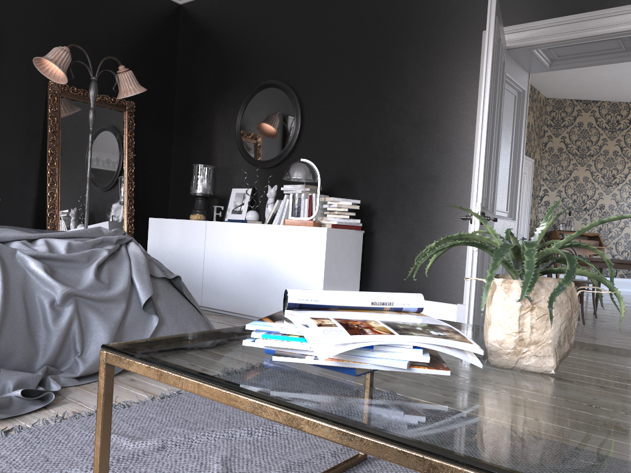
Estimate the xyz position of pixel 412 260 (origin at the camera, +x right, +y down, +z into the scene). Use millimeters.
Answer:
(837, 110, 4714)

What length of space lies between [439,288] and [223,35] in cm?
382

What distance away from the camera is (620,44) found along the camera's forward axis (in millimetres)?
4094

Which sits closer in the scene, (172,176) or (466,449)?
(466,449)

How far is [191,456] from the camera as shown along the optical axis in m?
1.95

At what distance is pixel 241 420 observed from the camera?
234 cm

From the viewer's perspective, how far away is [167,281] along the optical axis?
3514 mm

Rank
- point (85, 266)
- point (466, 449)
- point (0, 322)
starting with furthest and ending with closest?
point (85, 266)
point (0, 322)
point (466, 449)

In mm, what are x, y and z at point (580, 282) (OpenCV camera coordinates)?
(3008, 397, 6195)

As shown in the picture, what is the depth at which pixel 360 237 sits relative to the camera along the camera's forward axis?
487 centimetres

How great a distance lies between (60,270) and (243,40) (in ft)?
12.9

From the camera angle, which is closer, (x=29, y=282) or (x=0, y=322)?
(x=0, y=322)

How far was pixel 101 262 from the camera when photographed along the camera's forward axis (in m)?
3.09

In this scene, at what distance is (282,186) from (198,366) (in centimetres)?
470

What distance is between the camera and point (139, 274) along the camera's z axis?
322 centimetres

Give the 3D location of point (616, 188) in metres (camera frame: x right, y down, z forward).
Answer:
(6.13, -1.21, 11.12)

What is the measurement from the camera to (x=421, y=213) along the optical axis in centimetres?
467

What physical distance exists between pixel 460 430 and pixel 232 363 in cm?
47

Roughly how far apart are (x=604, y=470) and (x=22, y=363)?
2.67m

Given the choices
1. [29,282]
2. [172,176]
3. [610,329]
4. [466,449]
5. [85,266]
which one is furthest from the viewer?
[172,176]

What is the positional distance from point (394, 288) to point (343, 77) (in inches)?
80.9

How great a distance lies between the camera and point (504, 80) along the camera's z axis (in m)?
4.35
